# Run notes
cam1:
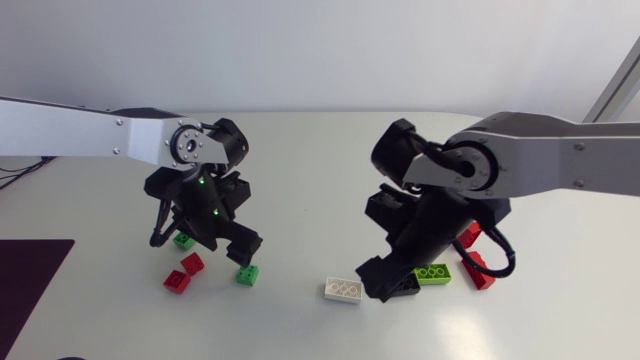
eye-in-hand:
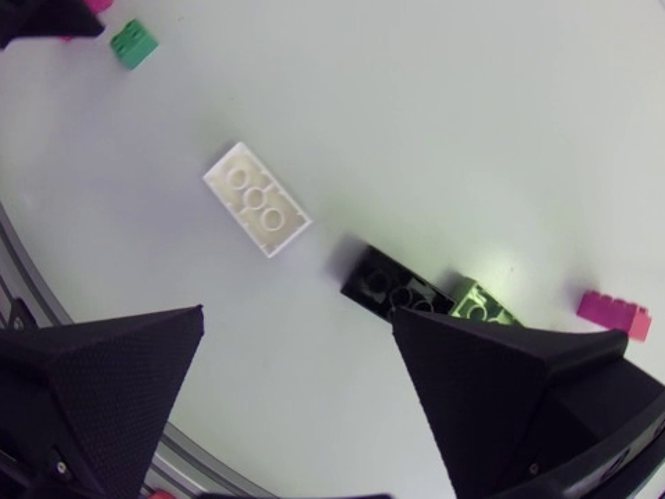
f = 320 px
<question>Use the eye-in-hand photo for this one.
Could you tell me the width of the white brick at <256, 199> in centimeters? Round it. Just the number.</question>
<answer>4</answer>
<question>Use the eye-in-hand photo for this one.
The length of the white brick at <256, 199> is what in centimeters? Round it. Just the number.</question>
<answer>7</answer>
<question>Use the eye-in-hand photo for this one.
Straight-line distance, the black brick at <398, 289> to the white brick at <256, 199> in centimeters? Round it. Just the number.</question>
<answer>10</answer>
